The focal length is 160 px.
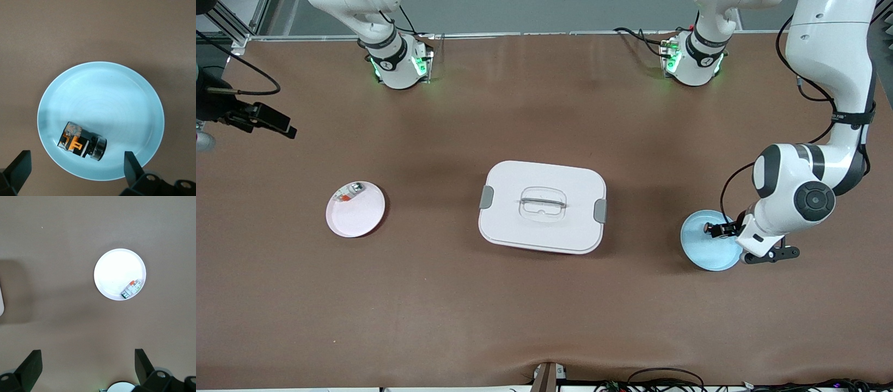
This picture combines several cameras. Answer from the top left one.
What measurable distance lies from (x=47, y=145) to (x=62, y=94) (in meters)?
0.09

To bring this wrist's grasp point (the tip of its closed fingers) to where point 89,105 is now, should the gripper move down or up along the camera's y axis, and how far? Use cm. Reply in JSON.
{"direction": "up", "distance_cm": 5.2}

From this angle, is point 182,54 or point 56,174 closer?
point 182,54

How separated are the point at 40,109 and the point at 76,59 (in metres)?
0.09

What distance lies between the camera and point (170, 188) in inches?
4.05

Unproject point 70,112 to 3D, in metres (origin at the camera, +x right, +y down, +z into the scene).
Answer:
(-0.043, 0.023, 0.246)

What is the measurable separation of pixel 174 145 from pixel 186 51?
14.3 cm

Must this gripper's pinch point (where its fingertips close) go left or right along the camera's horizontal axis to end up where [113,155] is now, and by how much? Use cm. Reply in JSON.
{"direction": "right", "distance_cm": 4.7}

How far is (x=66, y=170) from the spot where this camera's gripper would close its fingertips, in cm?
10.6

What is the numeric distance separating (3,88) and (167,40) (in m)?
0.26

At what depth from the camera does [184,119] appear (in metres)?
0.25

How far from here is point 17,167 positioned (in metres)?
0.12

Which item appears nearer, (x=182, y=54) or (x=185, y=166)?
(x=182, y=54)

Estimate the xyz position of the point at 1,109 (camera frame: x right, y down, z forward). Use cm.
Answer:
(-16.1, 2.0, 25.2)

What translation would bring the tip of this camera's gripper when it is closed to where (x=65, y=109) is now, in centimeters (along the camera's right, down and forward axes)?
(-2.9, -4.5, 8.3)

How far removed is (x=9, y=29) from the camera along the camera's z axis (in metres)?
0.23

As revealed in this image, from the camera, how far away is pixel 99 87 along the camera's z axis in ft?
0.77

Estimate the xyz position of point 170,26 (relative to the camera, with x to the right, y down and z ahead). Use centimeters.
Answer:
(9.8, -9.7, 22.1)

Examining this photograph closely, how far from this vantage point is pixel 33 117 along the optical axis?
0.25 m

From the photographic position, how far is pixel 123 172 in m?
0.25

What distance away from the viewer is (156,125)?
0.24 meters

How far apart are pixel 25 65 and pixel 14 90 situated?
4.6 centimetres

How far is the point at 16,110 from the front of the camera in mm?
252

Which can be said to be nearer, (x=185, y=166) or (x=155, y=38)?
(x=155, y=38)

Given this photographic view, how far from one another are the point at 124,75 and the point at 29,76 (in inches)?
5.68
